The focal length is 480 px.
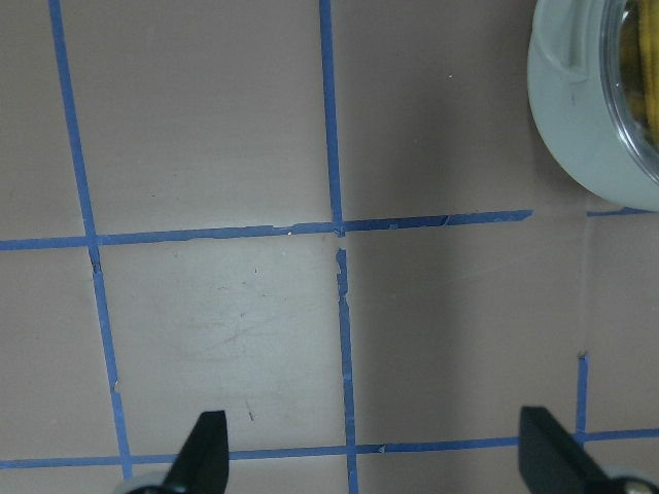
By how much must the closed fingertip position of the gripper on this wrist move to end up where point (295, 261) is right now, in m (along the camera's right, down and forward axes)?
(-0.049, -0.045, 0.304)

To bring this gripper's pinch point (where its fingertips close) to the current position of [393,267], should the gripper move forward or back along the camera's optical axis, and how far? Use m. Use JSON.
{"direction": "forward", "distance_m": 0.304}

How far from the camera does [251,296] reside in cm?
47.2

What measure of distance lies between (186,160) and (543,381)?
41.5 centimetres

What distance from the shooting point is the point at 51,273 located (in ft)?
1.54

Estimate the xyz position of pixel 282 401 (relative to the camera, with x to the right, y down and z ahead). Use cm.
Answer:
(-5.1, 15.8, 49.4)

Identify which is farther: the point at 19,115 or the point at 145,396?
the point at 145,396

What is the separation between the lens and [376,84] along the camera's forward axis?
1.413 feet

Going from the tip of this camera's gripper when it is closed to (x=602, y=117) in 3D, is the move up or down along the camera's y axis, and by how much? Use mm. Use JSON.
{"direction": "up", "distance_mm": 143}

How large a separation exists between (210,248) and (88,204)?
0.12 meters

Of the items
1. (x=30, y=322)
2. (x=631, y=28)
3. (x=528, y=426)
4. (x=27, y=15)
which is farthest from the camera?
(x=30, y=322)

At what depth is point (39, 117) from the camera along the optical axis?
0.44m

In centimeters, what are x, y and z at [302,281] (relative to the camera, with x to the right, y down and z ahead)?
(-2.9, 3.2, 46.8)

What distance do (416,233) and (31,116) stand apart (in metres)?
0.38

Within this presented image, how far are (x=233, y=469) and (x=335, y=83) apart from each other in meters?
0.41

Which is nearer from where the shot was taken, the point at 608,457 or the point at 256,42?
the point at 256,42

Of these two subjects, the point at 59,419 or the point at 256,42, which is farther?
the point at 59,419

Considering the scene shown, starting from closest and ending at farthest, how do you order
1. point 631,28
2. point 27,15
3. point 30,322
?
1. point 631,28
2. point 27,15
3. point 30,322

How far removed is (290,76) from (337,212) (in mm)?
130

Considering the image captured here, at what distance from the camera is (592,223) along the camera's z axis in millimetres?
453

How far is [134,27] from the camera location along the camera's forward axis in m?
0.42

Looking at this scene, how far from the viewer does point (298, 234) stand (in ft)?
1.50

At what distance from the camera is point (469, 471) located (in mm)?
507

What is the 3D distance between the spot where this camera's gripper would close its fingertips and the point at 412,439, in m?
0.38

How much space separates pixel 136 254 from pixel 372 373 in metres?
0.26

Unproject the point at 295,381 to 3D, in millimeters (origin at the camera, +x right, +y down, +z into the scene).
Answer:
(-38, 136, 489)

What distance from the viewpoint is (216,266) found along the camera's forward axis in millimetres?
466
